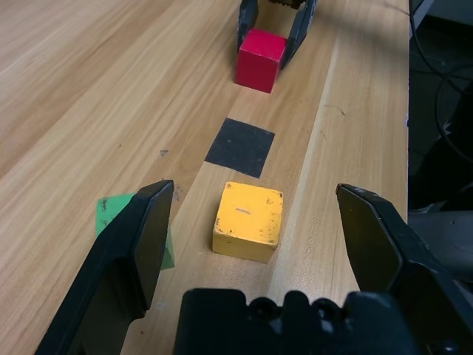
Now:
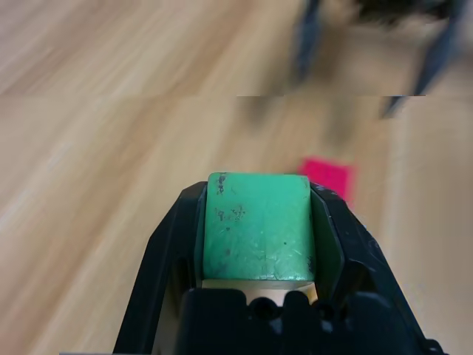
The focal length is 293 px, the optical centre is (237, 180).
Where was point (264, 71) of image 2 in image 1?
[200, 34]
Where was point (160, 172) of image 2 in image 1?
[86, 107]
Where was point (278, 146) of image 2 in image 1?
[203, 92]
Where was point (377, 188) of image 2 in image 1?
[289, 129]
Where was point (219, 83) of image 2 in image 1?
[155, 40]
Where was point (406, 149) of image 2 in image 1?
[319, 100]
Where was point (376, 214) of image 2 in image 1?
[286, 148]
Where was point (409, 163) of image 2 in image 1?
[321, 111]
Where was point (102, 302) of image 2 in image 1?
[4, 213]
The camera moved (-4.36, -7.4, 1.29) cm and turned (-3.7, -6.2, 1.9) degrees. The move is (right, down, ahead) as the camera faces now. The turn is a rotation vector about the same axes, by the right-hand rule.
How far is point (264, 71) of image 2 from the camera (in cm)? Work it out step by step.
In image 1: (200, 34)
Lens distortion: small
Corrected for the turn = (200, 34) rotated by (3.7, 6.2, -1.9) degrees = (226, 12)
Disparity in y = 12 - 71 = -59 px
Pixels from centre = 12 - 180 = -168 px
Depth = (focal length × move down - pixels from centre × move ahead) / disparity = (293 × (-7.4) - (-168) × 1.29) / (-59) = (-2168.2 - (-216.72)) / (-59) = -1951.48 / (-59) = 33.1 cm
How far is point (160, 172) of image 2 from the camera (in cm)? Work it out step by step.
In image 1: (86, 107)
Lens distortion: small
Corrected for the turn = (86, 107) rotated by (3.7, 6.2, -1.9) degrees = (119, 95)
Disparity in y = 95 - 172 = -77 px
Pixels from centre = 95 - 180 = -85 px
Depth = (focal length × move down - pixels from centre × move ahead) / disparity = (293 × (-7.4) - (-85) × 1.29) / (-77) = (-2168.2 - (-109.65)) / (-77) = -2058.55 / (-77) = 26.7 cm
